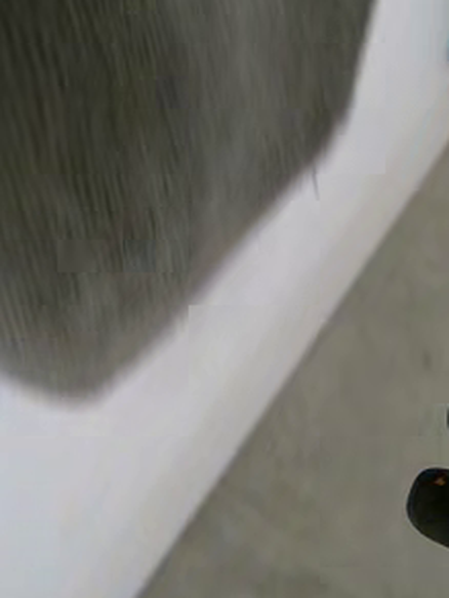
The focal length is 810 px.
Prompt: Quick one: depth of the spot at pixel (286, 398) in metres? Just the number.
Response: 0.771

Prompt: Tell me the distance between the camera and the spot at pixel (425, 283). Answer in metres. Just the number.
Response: 0.825

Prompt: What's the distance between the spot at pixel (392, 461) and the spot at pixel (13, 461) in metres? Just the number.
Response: 0.462

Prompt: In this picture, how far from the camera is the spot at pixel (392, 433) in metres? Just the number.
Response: 0.751

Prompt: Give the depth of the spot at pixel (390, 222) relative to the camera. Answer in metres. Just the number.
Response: 0.844

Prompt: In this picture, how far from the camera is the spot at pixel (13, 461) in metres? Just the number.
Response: 0.348

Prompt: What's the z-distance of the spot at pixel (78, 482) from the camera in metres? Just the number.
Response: 0.427

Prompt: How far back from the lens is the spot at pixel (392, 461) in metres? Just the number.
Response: 0.739

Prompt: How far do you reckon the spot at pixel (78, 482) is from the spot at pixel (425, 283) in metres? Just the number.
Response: 0.497

